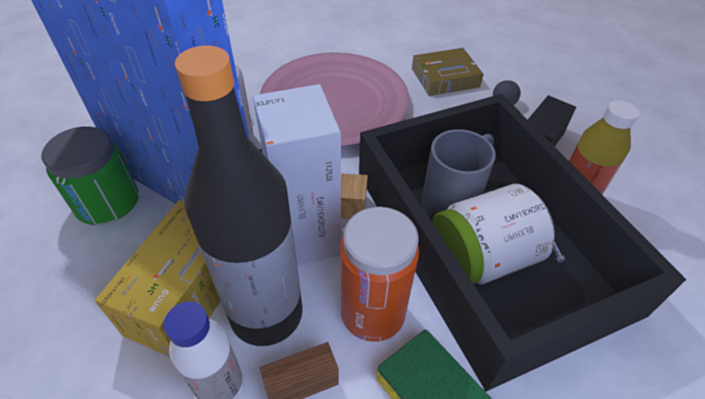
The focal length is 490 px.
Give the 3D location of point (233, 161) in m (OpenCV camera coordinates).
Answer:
(-0.078, -0.025, 0.316)

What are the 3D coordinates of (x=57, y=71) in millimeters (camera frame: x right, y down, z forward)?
(-468, -204, 770)

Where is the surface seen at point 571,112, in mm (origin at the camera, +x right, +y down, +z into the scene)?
(292, -116, 647)

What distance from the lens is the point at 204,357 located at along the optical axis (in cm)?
36.4

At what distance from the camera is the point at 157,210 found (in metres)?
0.59

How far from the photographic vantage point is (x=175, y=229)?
0.48 meters

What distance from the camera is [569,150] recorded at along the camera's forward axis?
66.9 centimetres

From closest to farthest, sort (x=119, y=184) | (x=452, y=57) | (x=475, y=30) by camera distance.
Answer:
(x=119, y=184), (x=452, y=57), (x=475, y=30)

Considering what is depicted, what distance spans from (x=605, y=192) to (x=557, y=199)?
100mm

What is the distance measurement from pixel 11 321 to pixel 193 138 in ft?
0.89

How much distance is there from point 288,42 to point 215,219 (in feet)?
1.88

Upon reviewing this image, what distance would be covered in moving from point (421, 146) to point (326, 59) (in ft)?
0.84

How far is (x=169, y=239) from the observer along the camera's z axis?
1.545 feet

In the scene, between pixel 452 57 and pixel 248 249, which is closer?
pixel 248 249

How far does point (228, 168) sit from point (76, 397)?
295 millimetres

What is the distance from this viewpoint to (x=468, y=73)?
29.05 inches

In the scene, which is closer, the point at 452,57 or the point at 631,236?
the point at 631,236

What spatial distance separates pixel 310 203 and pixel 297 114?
0.295ft

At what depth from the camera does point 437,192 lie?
1.796ft

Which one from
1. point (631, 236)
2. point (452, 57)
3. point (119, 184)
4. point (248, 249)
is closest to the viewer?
point (248, 249)

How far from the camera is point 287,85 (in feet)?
2.42

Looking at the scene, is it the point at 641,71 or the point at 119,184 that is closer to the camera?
the point at 119,184

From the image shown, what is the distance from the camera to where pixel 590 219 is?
1.723ft
